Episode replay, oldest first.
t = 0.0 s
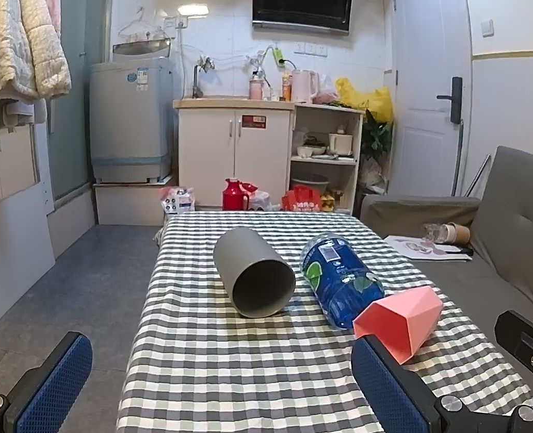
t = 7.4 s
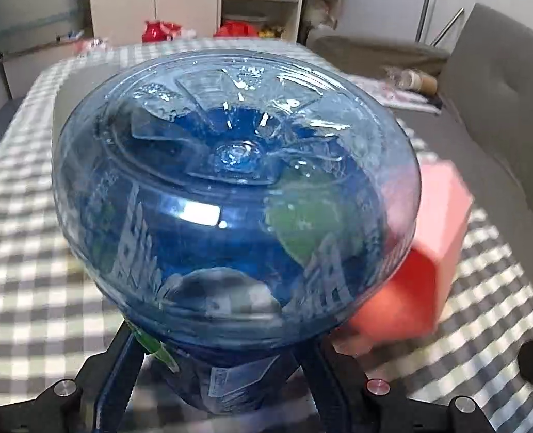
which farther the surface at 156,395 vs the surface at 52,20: The surface at 52,20
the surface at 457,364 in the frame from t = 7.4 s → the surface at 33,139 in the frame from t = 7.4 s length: 0.35 m
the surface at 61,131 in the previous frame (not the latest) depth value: 1.45 m
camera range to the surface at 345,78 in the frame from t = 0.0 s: 2.22 m
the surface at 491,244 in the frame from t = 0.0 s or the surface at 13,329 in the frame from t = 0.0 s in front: The surface at 13,329 in the frame from t = 0.0 s
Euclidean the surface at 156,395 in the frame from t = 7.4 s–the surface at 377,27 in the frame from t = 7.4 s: 1.89 m
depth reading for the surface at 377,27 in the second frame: 1.46 m
